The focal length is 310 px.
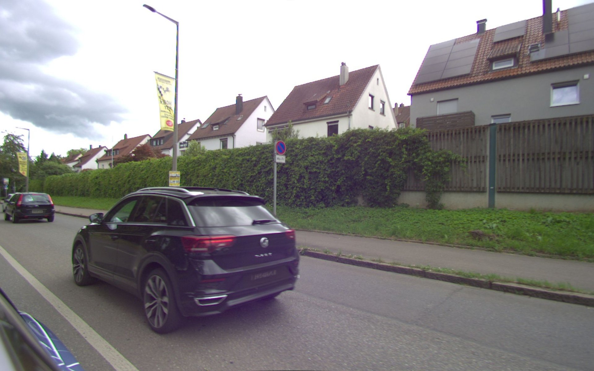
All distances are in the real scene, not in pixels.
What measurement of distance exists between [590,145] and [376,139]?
232 inches

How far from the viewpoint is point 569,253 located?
639 cm

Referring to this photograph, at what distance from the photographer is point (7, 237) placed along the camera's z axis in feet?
34.0

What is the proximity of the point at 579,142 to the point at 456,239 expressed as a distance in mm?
4208

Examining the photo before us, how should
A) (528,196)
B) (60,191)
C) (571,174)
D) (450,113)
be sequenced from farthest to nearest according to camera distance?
(60,191) > (450,113) > (528,196) > (571,174)

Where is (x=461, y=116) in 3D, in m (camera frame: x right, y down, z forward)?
(10.40, -4.10, 18.98)

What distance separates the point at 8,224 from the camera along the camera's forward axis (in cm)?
1477

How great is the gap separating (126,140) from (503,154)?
2679 inches

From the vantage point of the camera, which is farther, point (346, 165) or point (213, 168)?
point (213, 168)

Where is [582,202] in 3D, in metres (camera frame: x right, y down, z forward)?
(7.69, 0.48, 8.17)

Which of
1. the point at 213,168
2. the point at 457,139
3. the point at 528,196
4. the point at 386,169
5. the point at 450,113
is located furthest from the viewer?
the point at 450,113

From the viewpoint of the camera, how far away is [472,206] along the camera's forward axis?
983 centimetres

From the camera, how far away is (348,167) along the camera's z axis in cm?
1234

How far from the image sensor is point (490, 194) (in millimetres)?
9486

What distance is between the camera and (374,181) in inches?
460

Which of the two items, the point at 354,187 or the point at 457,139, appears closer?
the point at 457,139

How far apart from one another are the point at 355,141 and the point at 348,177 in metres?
1.43

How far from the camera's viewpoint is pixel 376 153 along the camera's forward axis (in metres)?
11.7

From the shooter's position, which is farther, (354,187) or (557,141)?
(354,187)

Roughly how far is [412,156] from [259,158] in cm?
753

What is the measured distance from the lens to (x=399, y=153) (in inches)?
435

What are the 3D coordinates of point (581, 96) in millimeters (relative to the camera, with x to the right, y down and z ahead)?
(15208, -4493, 16242)

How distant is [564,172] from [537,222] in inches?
67.5
